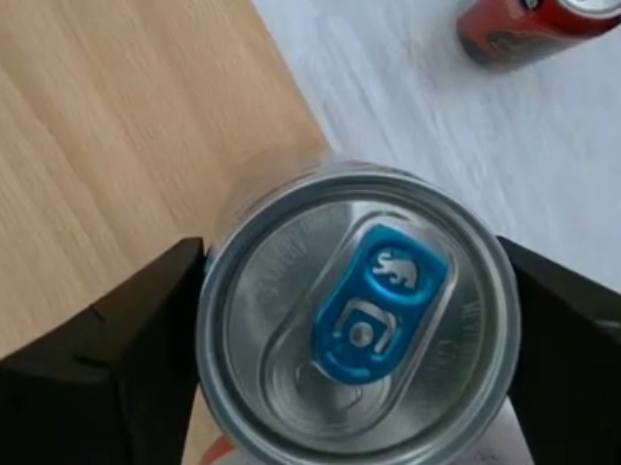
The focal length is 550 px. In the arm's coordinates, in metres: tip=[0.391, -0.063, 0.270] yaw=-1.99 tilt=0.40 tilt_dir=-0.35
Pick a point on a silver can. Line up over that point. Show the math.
Silver can: pixel (351, 321)
Where the gripper would land: (347, 275)
Offset right in the image ≈ -0.001 m
Offset up in the image ≈ -0.004 m
Image right, in the arm's axes = (cos(yaw), sin(yaw)) = (cos(-1.99), sin(-1.99)) = (-0.407, -0.913)
Image up, in the arm's axes = (-sin(yaw), cos(yaw)) = (0.913, -0.407)
Move = offset right × image right + offset up × image up = -0.001 × (-0.407, -0.913) + (-0.004) × (0.913, -0.407) = (-0.003, 0.003) m
Goal = tip + move = (0.391, -0.063) + (-0.003, 0.003) = (0.388, -0.060) m
Length of the move = √((-0.003)² + 0.003²) = 0.004 m
Lined up to begin with (within 0.02 m)? 0.004 < 0.02, so yes
